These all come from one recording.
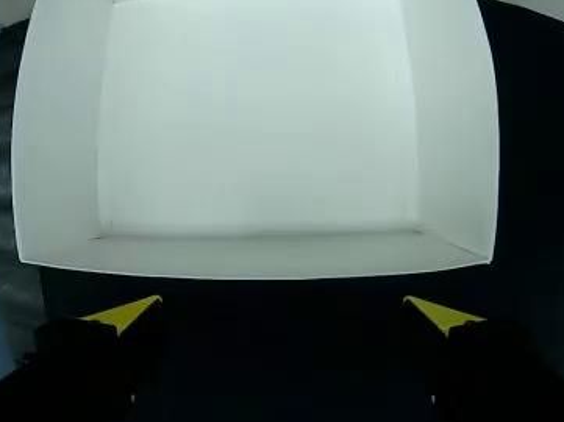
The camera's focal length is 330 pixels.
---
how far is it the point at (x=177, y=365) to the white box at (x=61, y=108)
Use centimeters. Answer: About 32.1 cm.
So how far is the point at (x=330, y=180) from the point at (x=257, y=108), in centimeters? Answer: About 10.9 cm.
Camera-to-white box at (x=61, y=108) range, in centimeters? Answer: About 26.2 cm.
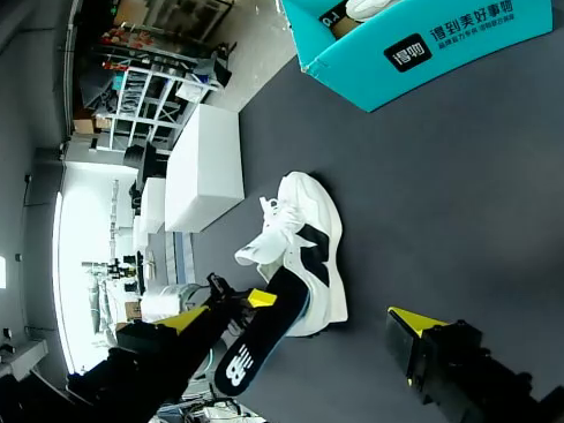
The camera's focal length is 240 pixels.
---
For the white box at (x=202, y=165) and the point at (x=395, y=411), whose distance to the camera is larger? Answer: The white box at (x=202, y=165).
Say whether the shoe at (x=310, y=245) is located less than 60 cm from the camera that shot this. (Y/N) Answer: Y.
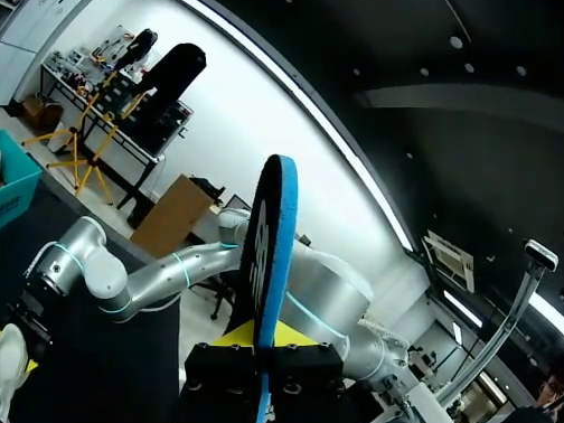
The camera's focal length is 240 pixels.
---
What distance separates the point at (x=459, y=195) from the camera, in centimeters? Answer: About 279.4 cm.
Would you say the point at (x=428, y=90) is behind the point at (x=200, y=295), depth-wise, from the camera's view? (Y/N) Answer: N.
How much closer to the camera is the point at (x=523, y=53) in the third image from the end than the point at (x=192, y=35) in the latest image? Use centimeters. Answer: 202.7 cm.
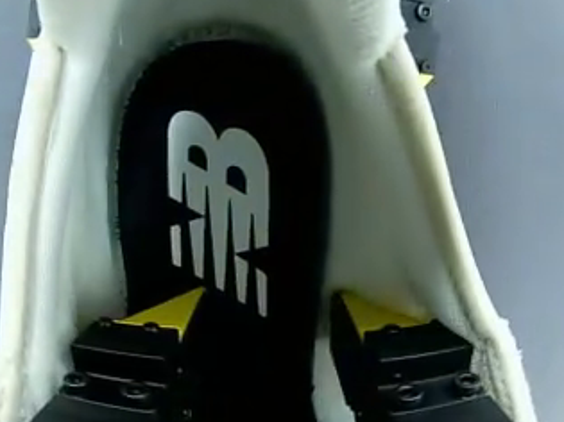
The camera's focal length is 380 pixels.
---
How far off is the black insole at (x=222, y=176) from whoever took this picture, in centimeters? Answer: About 10.2 cm.
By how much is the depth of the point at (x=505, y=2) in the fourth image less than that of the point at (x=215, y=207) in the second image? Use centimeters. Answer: 53.3 cm.
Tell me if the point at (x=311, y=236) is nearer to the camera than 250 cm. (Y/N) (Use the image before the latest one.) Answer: N.
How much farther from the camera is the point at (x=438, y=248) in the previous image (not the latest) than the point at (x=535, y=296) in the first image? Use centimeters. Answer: 282.0 cm.
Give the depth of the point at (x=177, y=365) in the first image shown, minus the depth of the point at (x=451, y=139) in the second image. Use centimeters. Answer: 10.4 cm.
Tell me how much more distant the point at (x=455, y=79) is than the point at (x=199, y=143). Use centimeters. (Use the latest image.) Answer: About 4.6 cm.
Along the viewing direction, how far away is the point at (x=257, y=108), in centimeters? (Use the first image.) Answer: About 33.7 cm.
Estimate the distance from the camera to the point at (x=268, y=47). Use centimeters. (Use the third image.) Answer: About 241.4 cm.
